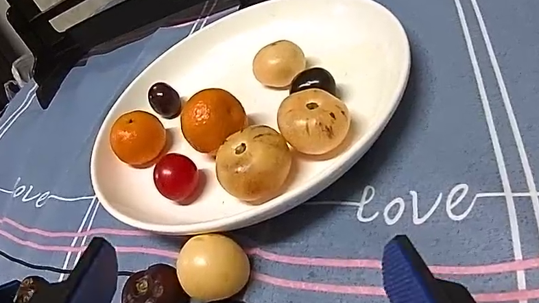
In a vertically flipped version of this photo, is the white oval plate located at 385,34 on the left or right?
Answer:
right
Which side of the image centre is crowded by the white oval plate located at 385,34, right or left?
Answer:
right
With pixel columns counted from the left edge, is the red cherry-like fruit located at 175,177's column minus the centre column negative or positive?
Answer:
negative
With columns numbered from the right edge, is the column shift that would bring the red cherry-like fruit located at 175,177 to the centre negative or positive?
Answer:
negative
